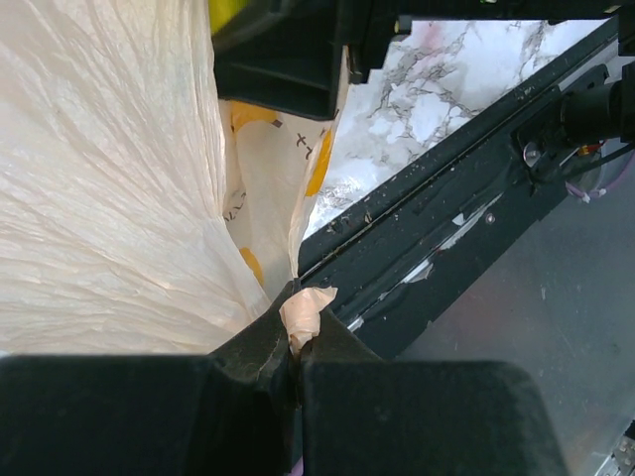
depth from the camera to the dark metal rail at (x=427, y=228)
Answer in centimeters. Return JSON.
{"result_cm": 40.3}

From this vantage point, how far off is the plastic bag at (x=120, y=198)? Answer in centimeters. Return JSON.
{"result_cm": 22.1}

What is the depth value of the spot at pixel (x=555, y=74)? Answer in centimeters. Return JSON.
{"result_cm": 47.9}

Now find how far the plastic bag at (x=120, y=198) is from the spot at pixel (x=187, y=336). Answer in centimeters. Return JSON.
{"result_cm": 9.4}

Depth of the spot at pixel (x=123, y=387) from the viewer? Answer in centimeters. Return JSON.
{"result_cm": 3.1}

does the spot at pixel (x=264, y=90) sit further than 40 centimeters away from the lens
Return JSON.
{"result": false}

